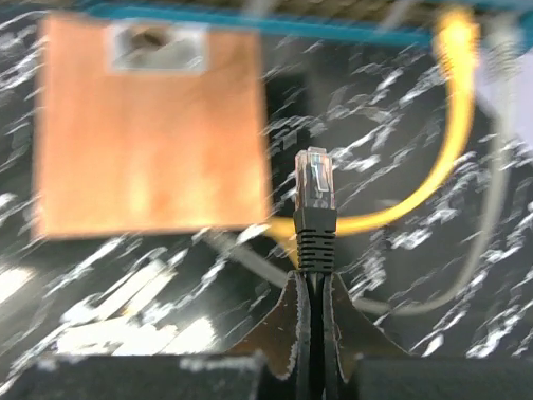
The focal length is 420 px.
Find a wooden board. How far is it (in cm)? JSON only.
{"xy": [150, 151], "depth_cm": 43.0}
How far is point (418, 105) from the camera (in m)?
0.53
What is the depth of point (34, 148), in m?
0.42
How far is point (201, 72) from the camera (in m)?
0.46
